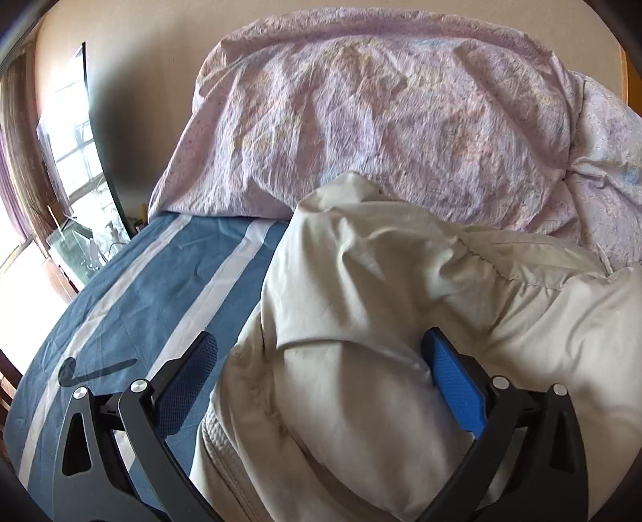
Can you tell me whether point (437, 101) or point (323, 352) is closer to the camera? Point (323, 352).
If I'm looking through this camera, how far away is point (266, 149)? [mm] 236 mm.
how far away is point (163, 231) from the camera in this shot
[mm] 296 mm.
